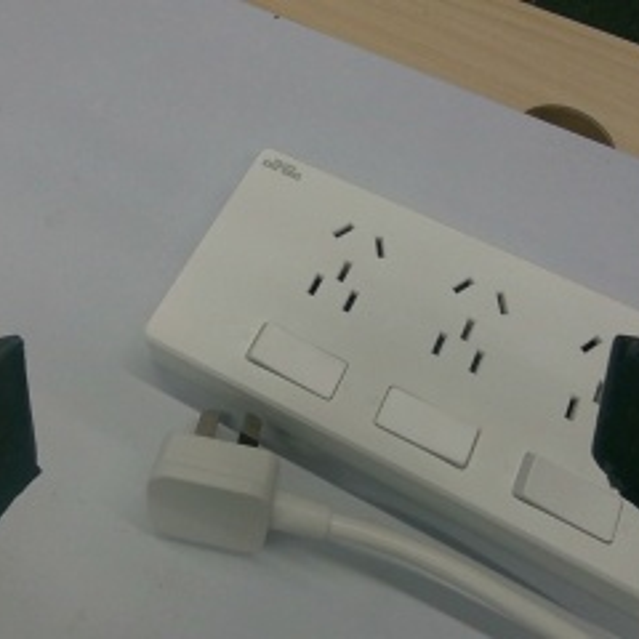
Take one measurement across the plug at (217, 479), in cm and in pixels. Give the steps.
Real span ~ 3.3 cm
Opposite edges: (156, 470), (274, 489)
Apparent span = sqrt((274 - 156)**2 + (489 - 470)**2) = 120 px
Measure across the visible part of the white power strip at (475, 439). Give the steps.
Real span ~ 9.4 cm
Opposite edges: (434, 532), (550, 272)
Apparent span = sqrt((550 - 434)**2 + (532 - 272)**2) = 285 px
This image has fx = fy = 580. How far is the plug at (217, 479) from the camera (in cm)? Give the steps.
Depth = focal length * real span / apparent span = 580 * 3.3 / 120 = 15.9 cm
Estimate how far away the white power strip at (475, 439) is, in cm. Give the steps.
Depth = focal length * real span / apparent span = 580 * 9.4 / 285 = 19.1 cm
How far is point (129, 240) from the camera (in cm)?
22.7
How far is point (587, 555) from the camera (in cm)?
16.1
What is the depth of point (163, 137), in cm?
24.7
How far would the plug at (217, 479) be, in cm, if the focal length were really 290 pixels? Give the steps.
Depth = focal length * real span / apparent span = 290 * 3.3 / 120 = 8.0 cm
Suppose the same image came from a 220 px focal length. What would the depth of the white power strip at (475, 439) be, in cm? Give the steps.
Depth = focal length * real span / apparent span = 220 * 9.4 / 285 = 7.3 cm
